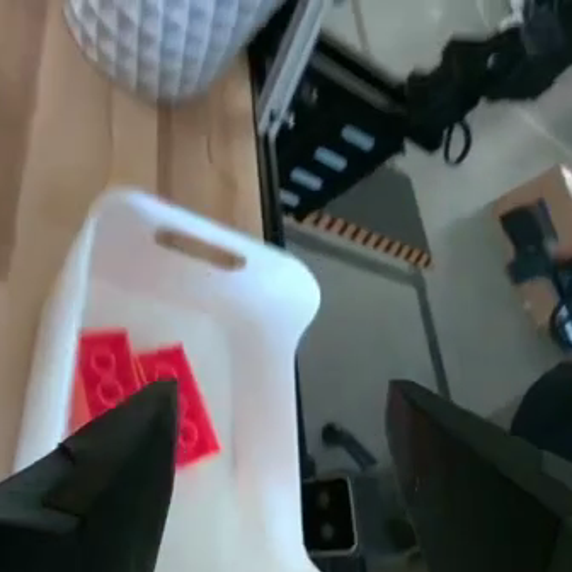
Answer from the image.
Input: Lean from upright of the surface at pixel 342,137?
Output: 9°
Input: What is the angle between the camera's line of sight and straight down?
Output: 49°
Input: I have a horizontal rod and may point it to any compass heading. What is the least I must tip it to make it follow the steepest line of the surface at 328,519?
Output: 75°
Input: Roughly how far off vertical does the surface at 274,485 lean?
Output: 1°
